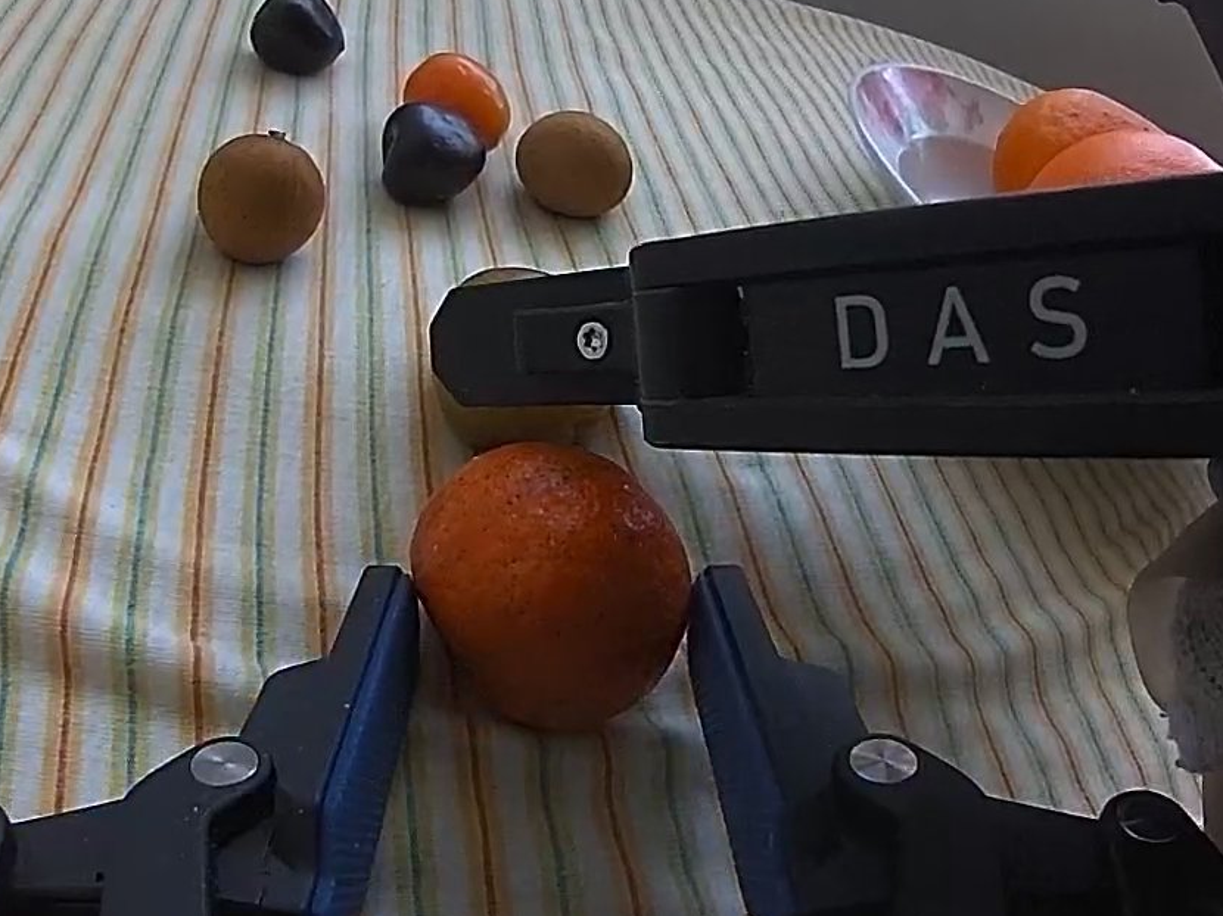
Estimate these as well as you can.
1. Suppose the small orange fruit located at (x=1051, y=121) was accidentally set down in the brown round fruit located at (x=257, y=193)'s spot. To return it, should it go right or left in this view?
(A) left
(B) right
B
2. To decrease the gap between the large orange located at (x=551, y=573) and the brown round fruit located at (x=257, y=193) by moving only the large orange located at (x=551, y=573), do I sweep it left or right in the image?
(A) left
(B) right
A
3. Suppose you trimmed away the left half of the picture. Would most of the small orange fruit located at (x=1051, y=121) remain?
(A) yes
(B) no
A
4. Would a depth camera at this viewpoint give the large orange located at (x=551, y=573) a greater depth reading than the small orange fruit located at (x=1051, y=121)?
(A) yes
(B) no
B
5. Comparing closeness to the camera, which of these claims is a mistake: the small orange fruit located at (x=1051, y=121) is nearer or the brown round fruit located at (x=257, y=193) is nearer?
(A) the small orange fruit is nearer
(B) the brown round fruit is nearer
A
